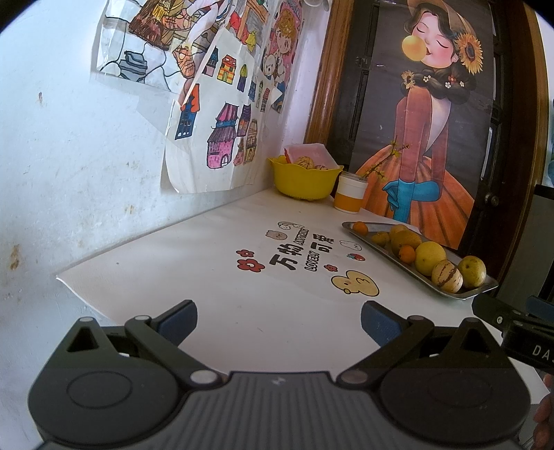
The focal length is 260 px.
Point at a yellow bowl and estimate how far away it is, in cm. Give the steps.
Pixel: (297, 181)
Edges: (273, 176), (334, 184)
Apparent size = √((334 - 273)² + (184 - 176)²) = 62 px
True size ≈ 16.9 cm
Distance = focal length · true size / apparent size = 260 · 16.9 / 62 = 70.9 cm
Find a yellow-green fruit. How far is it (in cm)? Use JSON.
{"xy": [429, 253], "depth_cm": 33.6}
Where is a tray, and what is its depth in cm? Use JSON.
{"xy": [416, 274], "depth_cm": 32.4}
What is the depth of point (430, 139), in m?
0.867
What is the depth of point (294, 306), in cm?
22.3
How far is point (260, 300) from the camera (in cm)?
22.1
